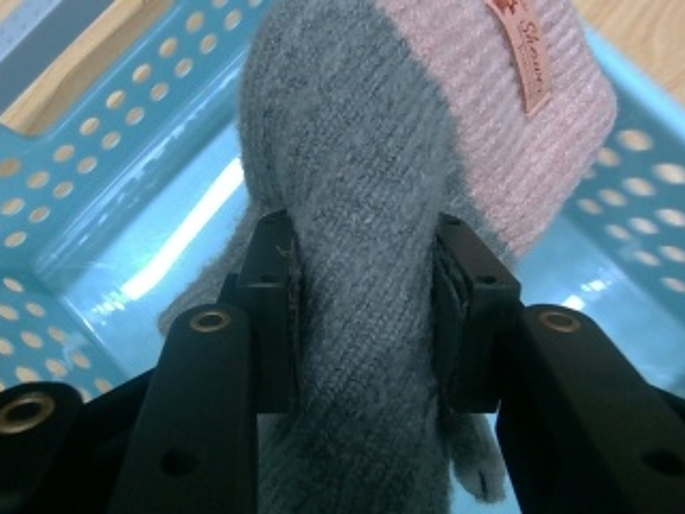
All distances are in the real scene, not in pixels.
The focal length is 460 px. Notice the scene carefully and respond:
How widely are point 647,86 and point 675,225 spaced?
55 millimetres

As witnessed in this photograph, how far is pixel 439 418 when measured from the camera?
0.304 feet

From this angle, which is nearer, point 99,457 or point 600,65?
point 99,457

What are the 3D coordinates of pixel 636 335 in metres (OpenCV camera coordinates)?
(0.127, 0.034, 0.204)

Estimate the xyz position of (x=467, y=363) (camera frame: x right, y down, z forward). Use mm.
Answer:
(22, 18, 81)

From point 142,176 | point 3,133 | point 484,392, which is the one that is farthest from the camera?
point 142,176

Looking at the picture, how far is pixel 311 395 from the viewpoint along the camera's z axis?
87 mm

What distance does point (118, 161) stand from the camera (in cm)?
21.1

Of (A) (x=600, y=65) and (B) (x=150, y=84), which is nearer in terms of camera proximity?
(A) (x=600, y=65)

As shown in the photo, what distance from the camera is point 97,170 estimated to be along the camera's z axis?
0.669ft

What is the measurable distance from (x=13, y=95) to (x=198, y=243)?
90mm

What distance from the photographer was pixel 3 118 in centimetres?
22.0

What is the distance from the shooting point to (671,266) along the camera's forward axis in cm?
17.9

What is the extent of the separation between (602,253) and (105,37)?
0.254 metres

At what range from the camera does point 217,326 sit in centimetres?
7.2

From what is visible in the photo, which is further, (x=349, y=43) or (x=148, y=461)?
(x=349, y=43)

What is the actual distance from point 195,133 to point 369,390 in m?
0.173

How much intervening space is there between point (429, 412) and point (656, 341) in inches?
6.44

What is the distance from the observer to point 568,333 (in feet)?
0.238

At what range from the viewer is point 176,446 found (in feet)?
0.169

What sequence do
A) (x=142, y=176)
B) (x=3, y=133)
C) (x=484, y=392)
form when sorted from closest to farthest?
1. (x=484, y=392)
2. (x=3, y=133)
3. (x=142, y=176)

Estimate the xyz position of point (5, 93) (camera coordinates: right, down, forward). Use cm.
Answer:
(-11.1, -5.4, 14.7)
